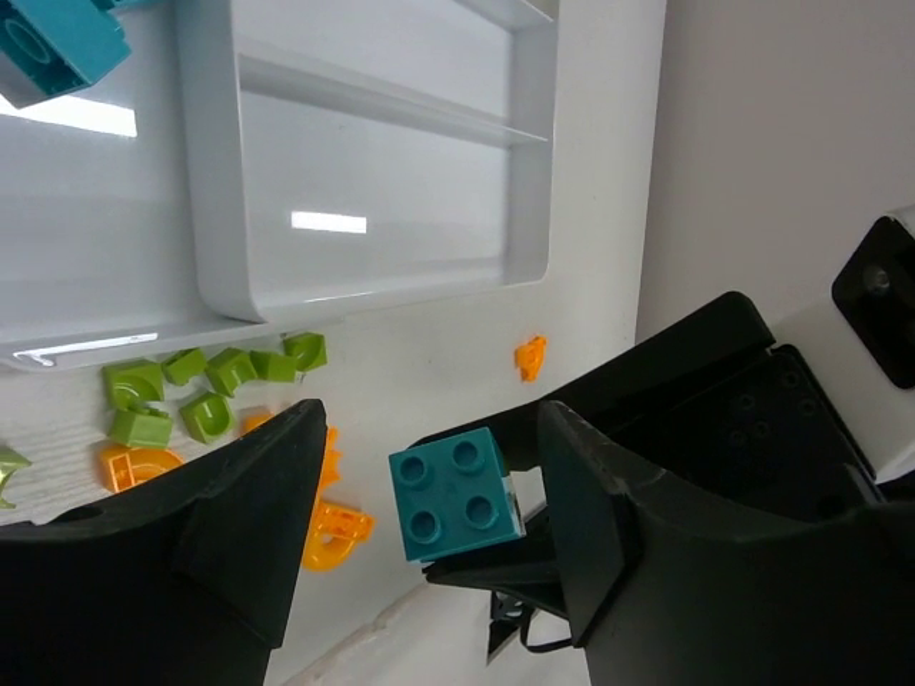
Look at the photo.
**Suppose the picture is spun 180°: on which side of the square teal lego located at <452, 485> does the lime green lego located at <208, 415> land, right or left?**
right

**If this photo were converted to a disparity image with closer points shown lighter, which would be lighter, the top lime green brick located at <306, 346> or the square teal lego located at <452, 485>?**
the square teal lego

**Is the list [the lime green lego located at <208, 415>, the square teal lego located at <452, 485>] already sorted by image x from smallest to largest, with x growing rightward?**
yes

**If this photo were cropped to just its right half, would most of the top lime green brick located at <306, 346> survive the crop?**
no

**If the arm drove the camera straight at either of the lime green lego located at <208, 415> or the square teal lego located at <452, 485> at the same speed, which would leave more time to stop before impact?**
the lime green lego

